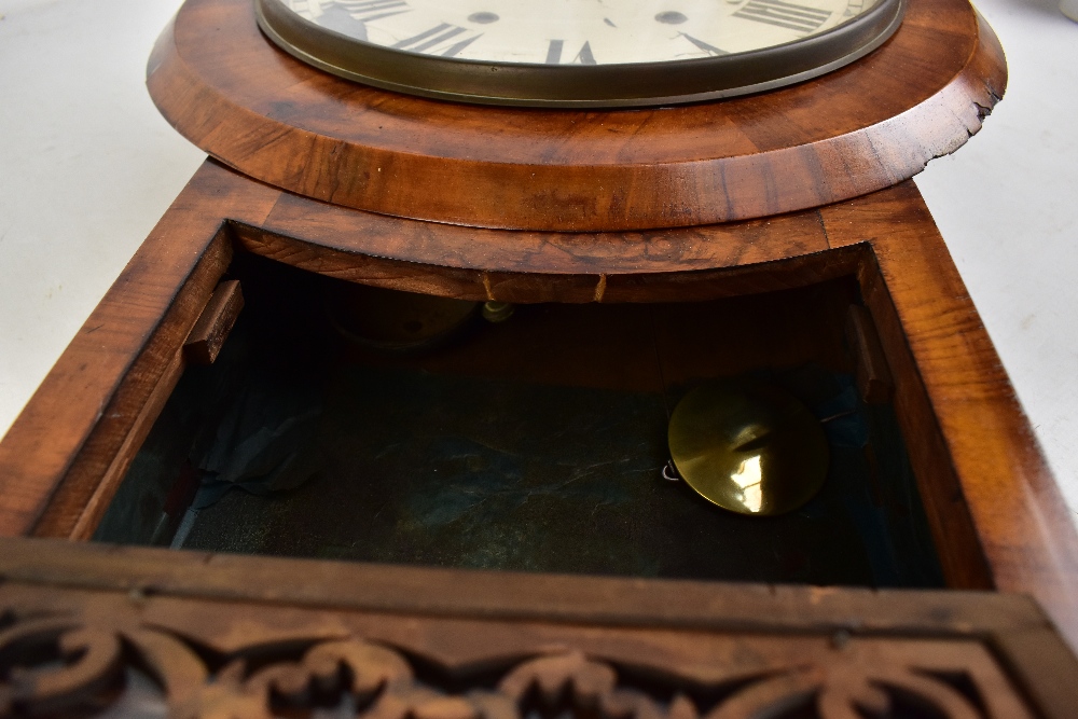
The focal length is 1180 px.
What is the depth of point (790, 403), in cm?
52.0
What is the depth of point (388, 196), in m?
0.41
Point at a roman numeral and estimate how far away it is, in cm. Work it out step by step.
Location: (438, 41)
Edge pixels: (390, 45), (481, 36)
Apparent size = √((481 − 390)² + (45 − 36)²) = 91 px
True size ≈ 3.5 cm
Distance from the camera = focal length × true size ÷ apparent size = 1180 × 3.5 ÷ 91 = 45.4 cm
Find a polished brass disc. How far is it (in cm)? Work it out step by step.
Location: (748, 446)
Edge pixels: (672, 416), (825, 476)
Apparent size = √((825 − 672)² + (476 − 416)²) = 164 px
True size ≈ 7.1 cm
Distance from the camera = focal length × true size ÷ apparent size = 1180 × 7.1 ÷ 164 = 51.1 cm
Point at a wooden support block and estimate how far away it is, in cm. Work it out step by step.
Location: (868, 357)
Edge pixels: (855, 305), (880, 403)
Apparent size = √((880 − 855)² + (403 − 305)²) = 101 px
True size ≈ 3.4 cm
Distance from the camera = focal length × true size ÷ apparent size = 1180 × 3.4 ÷ 101 = 39.7 cm
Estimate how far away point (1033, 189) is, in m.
0.52
